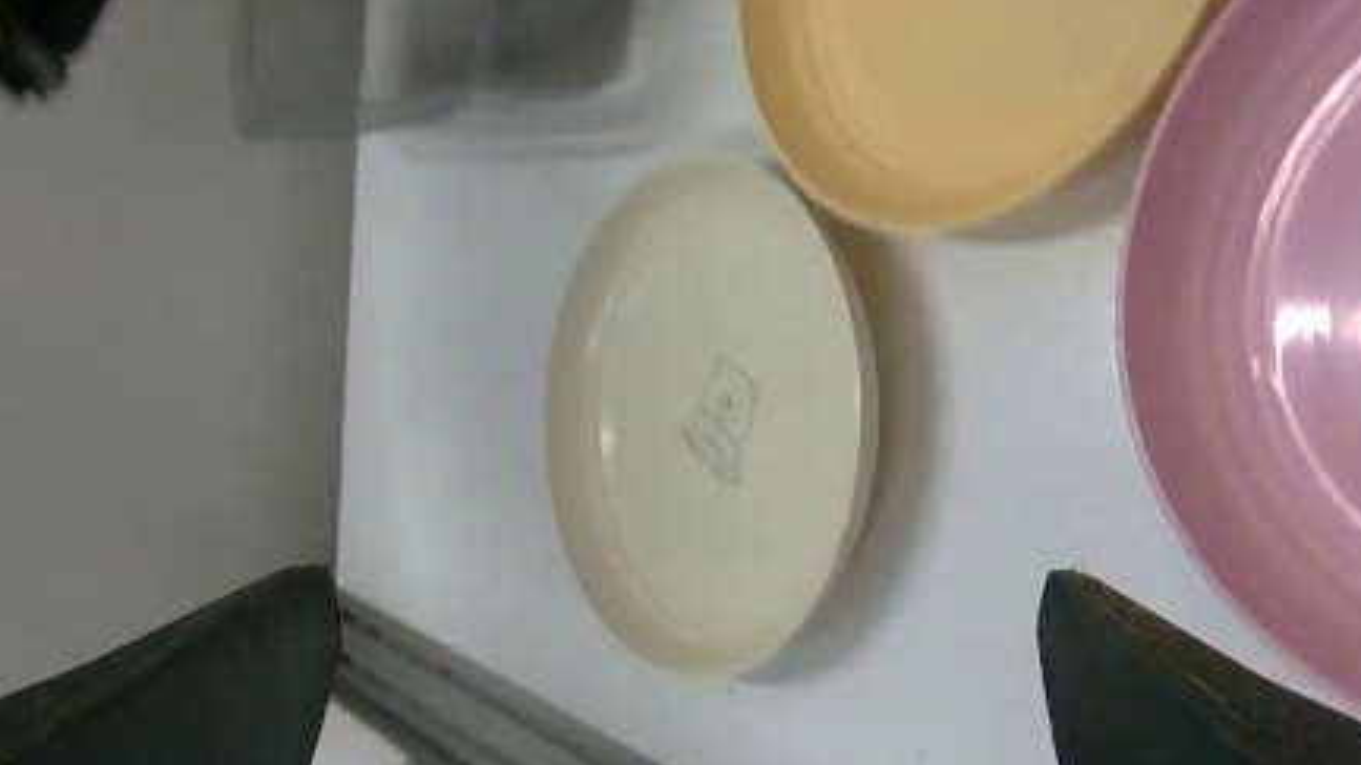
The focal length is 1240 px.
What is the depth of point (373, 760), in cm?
73.4
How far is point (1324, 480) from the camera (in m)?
0.30
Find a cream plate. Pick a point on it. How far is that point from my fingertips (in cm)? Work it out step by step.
Where the fingertips would meet: pixel (681, 597), depth ≈ 14.9 cm
Cream plate: pixel (713, 369), depth ≈ 49.0 cm
Forward = object depth − fingertip depth = 49.0 − 14.9 = 34.1 cm
Right of the fingertips ≈ -0.1 cm
Down from the fingertips ≈ -4.6 cm
Distance = √(forward² + right² + down²) = √(34.1² + (-0.1)² + (-4.6)²) = 34.4 cm
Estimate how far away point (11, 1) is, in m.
0.48
